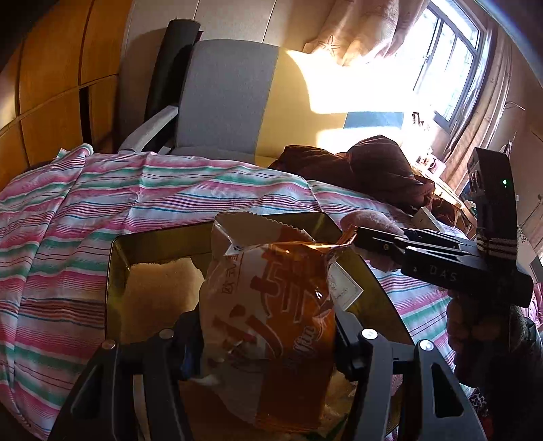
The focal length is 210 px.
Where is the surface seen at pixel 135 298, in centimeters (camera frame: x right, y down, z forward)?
(-8.7, 4.1, 11.4)

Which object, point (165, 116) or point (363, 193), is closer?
point (363, 193)

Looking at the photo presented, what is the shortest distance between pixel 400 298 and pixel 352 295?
15.9 cm

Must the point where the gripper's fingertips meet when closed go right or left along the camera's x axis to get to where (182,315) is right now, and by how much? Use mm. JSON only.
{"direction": "left", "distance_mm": 40}

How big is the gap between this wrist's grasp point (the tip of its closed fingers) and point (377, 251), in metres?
0.094

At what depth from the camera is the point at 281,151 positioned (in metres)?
0.856

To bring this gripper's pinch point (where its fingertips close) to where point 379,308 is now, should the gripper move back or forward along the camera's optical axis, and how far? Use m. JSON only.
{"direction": "forward", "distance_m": 0.068}

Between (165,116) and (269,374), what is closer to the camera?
(269,374)

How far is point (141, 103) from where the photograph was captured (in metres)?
0.805

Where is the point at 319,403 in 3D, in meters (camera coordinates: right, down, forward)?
(0.023, 0.075, 0.069)

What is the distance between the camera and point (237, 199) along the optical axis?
12.56 inches

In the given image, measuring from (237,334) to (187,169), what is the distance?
13.56 inches

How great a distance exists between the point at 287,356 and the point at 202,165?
1.212 ft

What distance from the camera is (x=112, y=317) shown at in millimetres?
126

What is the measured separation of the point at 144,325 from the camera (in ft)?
0.363

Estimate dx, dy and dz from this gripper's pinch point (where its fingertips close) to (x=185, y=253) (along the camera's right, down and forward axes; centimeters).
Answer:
(-9.1, -1.6, 9.2)

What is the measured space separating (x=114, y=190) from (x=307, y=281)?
34.0 cm

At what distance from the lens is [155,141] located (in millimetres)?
784

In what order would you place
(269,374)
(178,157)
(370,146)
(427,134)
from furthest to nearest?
(427,134) → (370,146) → (178,157) → (269,374)

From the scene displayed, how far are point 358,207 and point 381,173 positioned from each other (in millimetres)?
145

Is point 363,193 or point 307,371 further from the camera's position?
point 363,193

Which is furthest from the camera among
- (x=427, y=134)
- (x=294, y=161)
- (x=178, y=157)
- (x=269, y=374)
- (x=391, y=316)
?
(x=427, y=134)

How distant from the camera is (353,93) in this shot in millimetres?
719

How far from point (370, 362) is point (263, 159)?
86.3 centimetres

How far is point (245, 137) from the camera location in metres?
0.801

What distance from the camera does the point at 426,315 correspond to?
0.831 feet

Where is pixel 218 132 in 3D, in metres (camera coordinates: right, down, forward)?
(-0.202, -0.437, 0.773)
